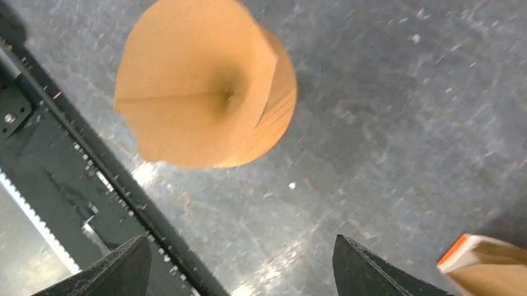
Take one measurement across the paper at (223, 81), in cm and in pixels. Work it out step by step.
True span: about 13.2 cm
Opposite edges: (121, 64), (296, 94)
Apparent span = sqrt((296 - 121)^2 + (94 - 64)^2) = 178 px
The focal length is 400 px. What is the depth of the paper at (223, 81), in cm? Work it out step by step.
Depth = focal length * true span / apparent span = 400 * 13.2 / 178 = 29.7 cm
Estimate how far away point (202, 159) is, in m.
0.266
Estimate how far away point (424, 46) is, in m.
0.415
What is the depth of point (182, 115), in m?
0.294
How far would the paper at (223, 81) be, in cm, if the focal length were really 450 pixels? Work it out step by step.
Depth = focal length * true span / apparent span = 450 * 13.2 / 178 = 33.4 cm
